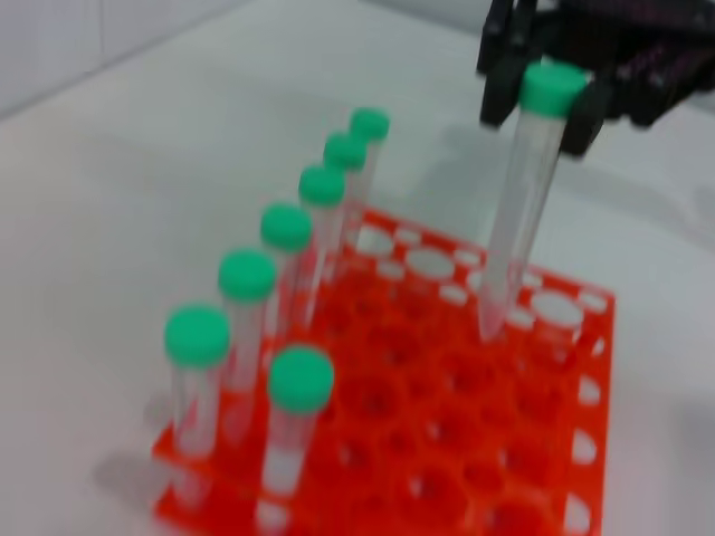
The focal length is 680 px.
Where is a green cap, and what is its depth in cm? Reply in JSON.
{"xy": [302, 379], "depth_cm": 21.2}
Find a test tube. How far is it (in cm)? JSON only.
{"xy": [197, 334], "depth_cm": 21.8}
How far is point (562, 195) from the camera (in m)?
0.578
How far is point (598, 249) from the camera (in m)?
0.524
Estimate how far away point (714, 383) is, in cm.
43.0
